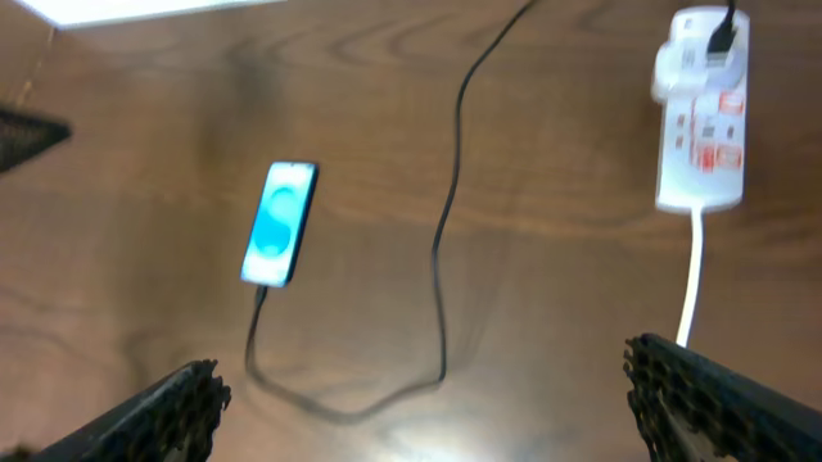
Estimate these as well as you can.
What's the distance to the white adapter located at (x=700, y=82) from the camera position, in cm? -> 36.5 centimetres
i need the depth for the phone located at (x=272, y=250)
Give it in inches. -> 20.7 inches
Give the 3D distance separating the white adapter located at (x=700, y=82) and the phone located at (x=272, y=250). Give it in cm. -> 48.3 centimetres
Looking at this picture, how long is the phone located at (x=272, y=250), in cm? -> 16.2 centimetres
